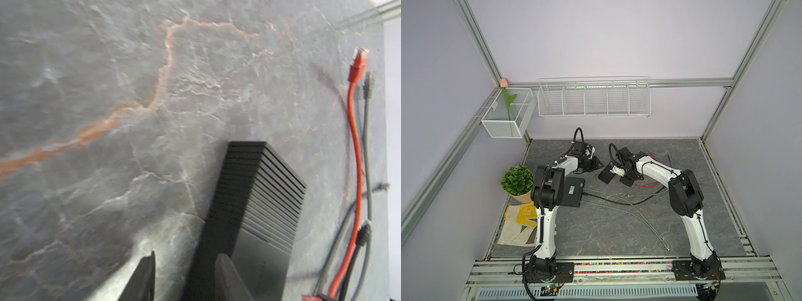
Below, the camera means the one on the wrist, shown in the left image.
Which side of the fingers is the switch located at x=257, y=198 on, and how far over? Give it in inches. -> Right: 1.8 inches
In the direction the gripper is pointing, how far off is the switch located at x=257, y=198? Give it in inches. -> Around 1.4 inches
From the wrist camera's point of view, how high or low is the switch located at x=257, y=198 relative to the gripper's aim? Give it in inches. -> Up: 0.3 inches
